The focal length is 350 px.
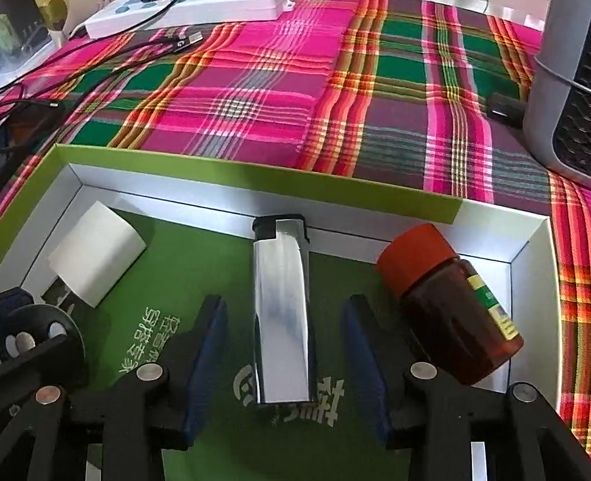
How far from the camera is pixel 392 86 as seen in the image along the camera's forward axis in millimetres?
213

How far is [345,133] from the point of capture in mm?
186

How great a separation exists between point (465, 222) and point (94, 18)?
0.447 m

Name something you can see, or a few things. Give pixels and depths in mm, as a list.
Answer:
- box lid tray (228, 166): 134 mm
- white charger plug (97, 252): 132 mm
- red cap (417, 259): 113 mm
- silver lighter (281, 307): 126 mm

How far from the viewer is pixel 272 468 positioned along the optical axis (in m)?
0.103

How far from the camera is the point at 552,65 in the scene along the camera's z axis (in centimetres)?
11.9

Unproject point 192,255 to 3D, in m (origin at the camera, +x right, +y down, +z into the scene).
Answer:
(-0.045, 0.007, 0.150)

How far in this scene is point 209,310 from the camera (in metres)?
0.105

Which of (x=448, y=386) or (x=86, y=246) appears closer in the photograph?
(x=448, y=386)

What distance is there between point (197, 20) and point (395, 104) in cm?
23.4

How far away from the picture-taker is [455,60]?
23.1 centimetres

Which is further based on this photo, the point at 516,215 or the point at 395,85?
the point at 395,85

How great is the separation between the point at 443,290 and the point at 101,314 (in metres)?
0.138

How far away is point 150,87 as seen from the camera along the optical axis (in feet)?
0.768

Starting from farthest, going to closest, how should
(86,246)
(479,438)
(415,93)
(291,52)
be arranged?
(291,52) → (415,93) → (86,246) → (479,438)

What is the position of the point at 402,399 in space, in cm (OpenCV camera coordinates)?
(2.5, 3.7, 7.3)

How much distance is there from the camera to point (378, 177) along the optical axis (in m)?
0.170

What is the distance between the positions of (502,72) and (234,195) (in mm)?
237
